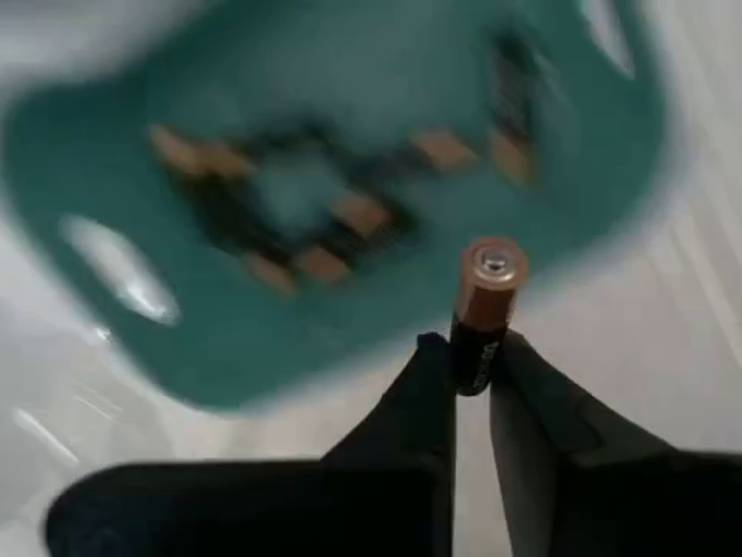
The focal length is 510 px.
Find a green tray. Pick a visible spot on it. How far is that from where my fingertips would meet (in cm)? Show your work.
Where the fingertips would meet: pixel (466, 367), depth: about 10.9 cm
Green tray: pixel (376, 64), depth: about 16.4 cm
Forward = object depth - fingertip depth = 16.4 - 10.9 = 5.5 cm
Right of the fingertips: about -2.4 cm
Down from the fingertips: about -8.9 cm
Total distance = sqrt(forward^2 + right^2 + down^2) = sqrt(5.5^2 + (-2.4)^2 + (-8.9)^2) = 10.7 cm
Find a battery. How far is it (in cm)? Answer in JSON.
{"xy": [496, 262], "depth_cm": 6.2}
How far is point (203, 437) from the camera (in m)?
0.24
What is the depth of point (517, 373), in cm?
8.3
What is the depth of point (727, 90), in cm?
16.1
